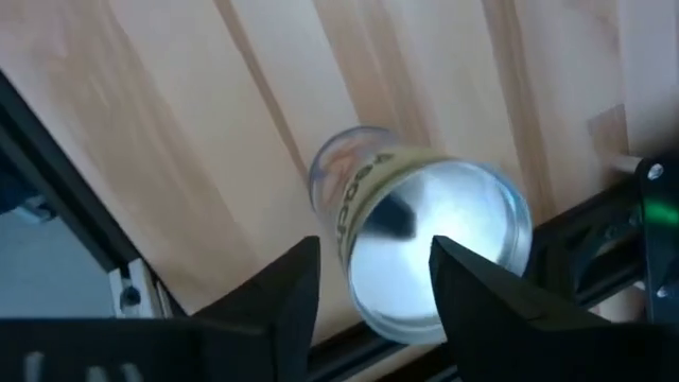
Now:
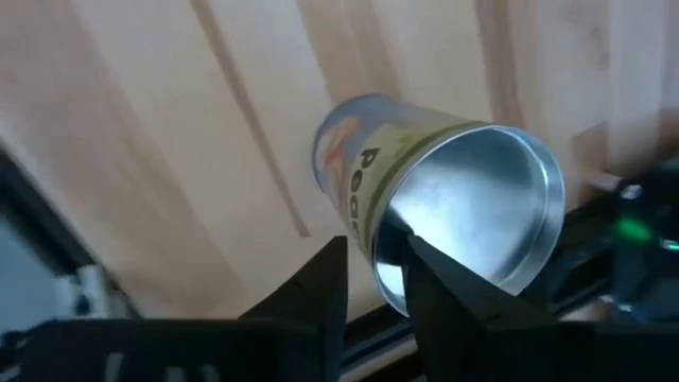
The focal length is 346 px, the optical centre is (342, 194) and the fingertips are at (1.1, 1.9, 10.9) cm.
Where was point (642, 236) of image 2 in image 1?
[670, 215]
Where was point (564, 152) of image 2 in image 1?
[580, 137]
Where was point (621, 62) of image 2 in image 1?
[630, 46]
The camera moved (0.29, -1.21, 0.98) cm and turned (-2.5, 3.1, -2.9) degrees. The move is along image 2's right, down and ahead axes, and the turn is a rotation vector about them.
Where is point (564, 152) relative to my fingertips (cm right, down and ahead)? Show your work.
Same point in image 1: (580, 137)
Lens distortion: small
Without the rotation = (580, 137) rotated by (2.5, -3.1, 2.9) degrees = (558, 135)
Parallax in y = 135 - 152 = -17 px
Pixels from centre = 135 - 194 = -59 px
Depth = (focal length * move down - pixels from centre * move ahead) / parallax = (346 * (-1.21) - (-59) * 0.98) / (-17) = (-418.66 - (-57.82)) / (-17) = -360.84 / (-17) = 21.2 cm
Right of the camera: about 13.8 cm
Down from the camera: about -2.6 cm
From the fingertips = (right, down, depth) - fingertips = (13.8, -2.6, 21.2) - (1.1, 1.9, 10.9) = (12.7, -4.5, 10.3) cm
Between the fingers? no
